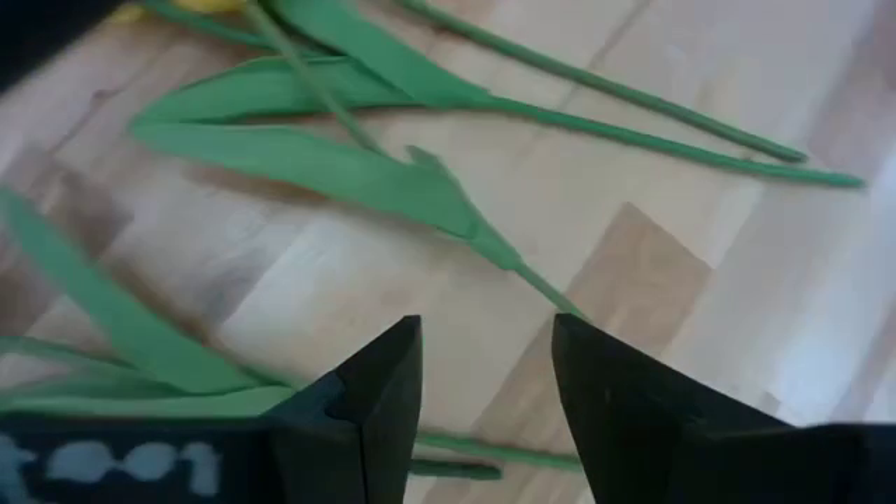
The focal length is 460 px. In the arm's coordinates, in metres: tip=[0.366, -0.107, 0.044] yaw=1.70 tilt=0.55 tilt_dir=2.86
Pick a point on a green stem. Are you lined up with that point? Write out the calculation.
Green stem: pixel (506, 46)
Where the gripper would land: (444, 332)
Offset right in the picture ~ 0.022 m
Offset up in the picture ~ 0.110 m
Picture right, in the arm's axes = (cos(yaw), sin(yaw)) = (cos(1.70), sin(1.70)) = (-0.129, 0.992)
Picture up, in the arm's axes = (-sin(yaw), cos(yaw)) = (-0.992, -0.129)
Move = offset right * picture right + offset up * picture up = 0.022 * (-0.129, 0.992) + 0.110 * (-0.992, -0.129) = (-0.112, 0.008) m
Target = tip + move = (0.366, -0.107) + (-0.112, 0.008) = (0.254, -0.099) m
Length of the move = sqrt((-0.112)**2 + 0.008**2) = 0.112 m
Lined up (within 0.02 m)? 0.112 >= 0.02, so no
